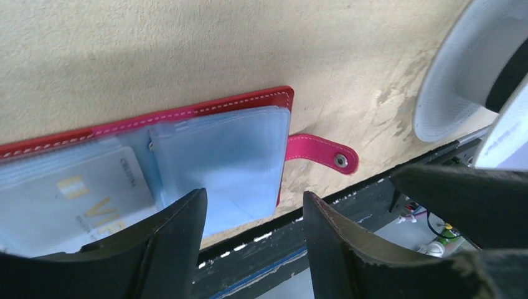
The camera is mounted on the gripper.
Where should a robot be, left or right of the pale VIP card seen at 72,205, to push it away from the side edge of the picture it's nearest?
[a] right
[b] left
[b] left
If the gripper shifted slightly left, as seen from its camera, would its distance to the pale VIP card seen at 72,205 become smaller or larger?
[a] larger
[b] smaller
[b] smaller
